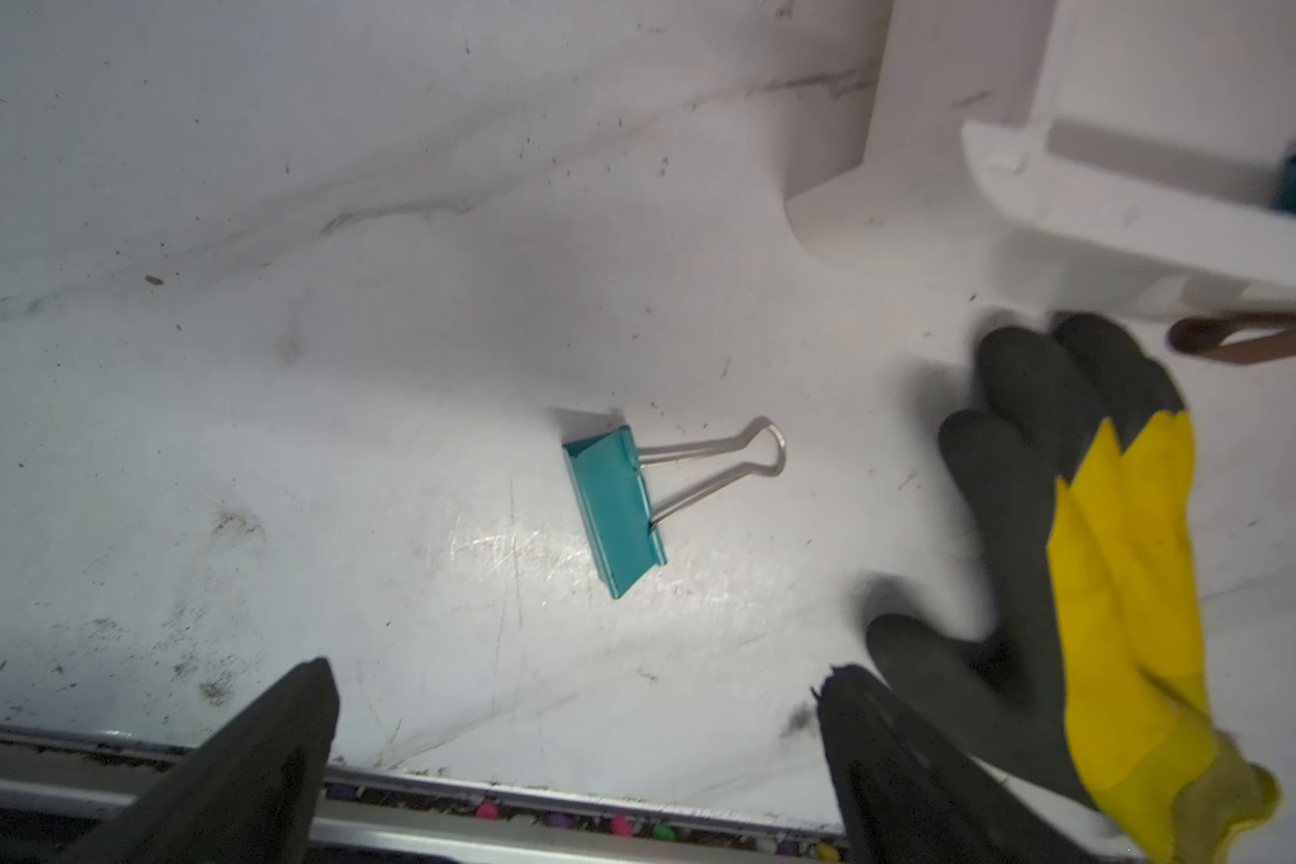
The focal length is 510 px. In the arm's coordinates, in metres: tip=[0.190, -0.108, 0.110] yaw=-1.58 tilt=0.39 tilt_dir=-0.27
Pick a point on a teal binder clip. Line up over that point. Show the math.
Teal binder clip: pixel (604, 461)
Where the gripper would land: (559, 523)
Offset right in the picture ≈ 0.015 m
Offset up in the picture ≈ 0.025 m
Picture right, in the arm's axes = (cos(yaw), sin(yaw)) = (cos(-1.58), sin(-1.58)) = (-0.009, -1.000)
Picture up, in the arm's axes = (-sin(yaw), cos(yaw)) = (1.000, -0.009)
Move = offset right × picture right + offset up × picture up = 0.015 × (-0.009, -1.000) + 0.025 × (1.000, -0.009) = (0.025, -0.015) m
Target = tip + move = (0.190, -0.108) + (0.025, -0.015) = (0.215, -0.123) m
Length of the move = √(0.025² + (-0.015)²) = 0.029 m
Lined up already (within 0.02 m)? 0.029 ≥ 0.02, so no
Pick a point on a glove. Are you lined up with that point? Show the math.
Glove: pixel (1075, 699)
Where the gripper would land: (559, 523)
Offset right in the picture ≈ 0.184 m
Offset up in the picture ≈ -0.056 m
Picture right, in the arm's axes = (cos(yaw), sin(yaw)) = (cos(-1.58), sin(-1.58)) = (-0.009, -1.000)
Picture up, in the arm's axes = (-sin(yaw), cos(yaw)) = (1.000, -0.009)
Move = offset right × picture right + offset up × picture up = 0.184 × (-0.009, -1.000) + (-0.056) × (1.000, -0.009) = (-0.058, -0.183) m
Target = tip + move = (0.190, -0.108) + (-0.058, -0.183) = (0.132, -0.291) m
Length of the move = √((-0.058)² + (-0.183)²) = 0.192 m
Lined up (within 0.02 m)? 0.192 ≥ 0.02, so no
